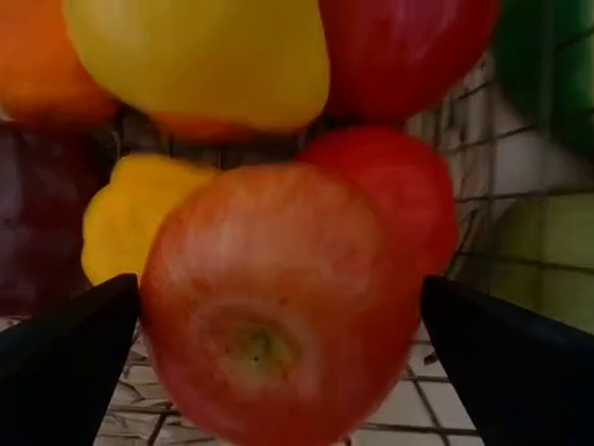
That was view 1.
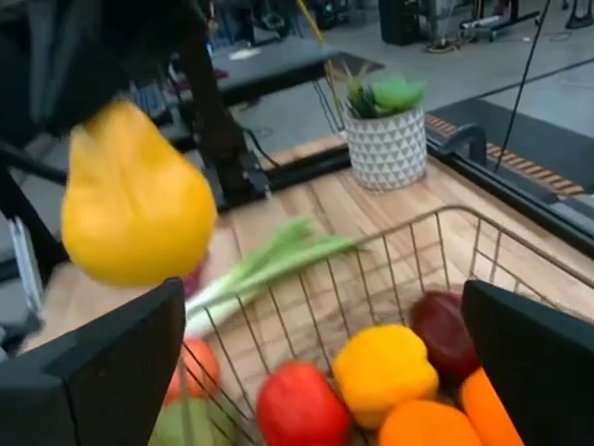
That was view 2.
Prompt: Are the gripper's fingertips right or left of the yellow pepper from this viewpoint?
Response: left

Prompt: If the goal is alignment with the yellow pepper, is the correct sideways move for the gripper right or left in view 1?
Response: left

